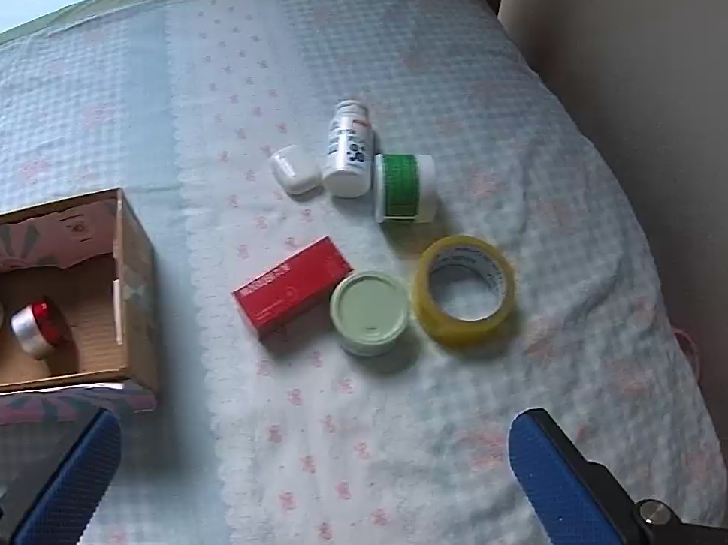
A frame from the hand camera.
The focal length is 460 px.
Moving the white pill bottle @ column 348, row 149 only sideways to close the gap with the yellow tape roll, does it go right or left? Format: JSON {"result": "right"}
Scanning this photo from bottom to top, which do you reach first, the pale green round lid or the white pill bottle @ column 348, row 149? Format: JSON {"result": "the pale green round lid"}
